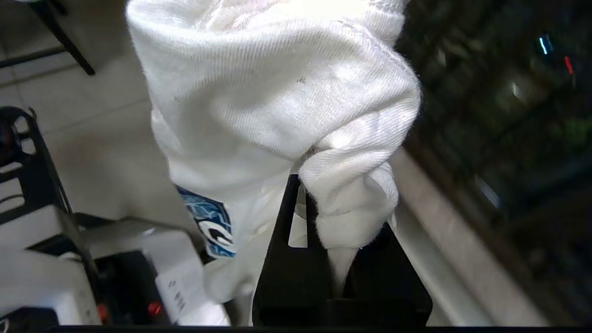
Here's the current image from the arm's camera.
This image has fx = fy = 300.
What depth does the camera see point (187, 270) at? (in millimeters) 729 mm
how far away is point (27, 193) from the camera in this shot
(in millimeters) 509 mm
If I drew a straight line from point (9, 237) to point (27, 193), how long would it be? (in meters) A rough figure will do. 0.08 m
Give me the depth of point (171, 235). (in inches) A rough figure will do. 30 in
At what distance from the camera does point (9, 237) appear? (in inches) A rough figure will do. 19 in
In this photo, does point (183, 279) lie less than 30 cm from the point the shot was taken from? nope
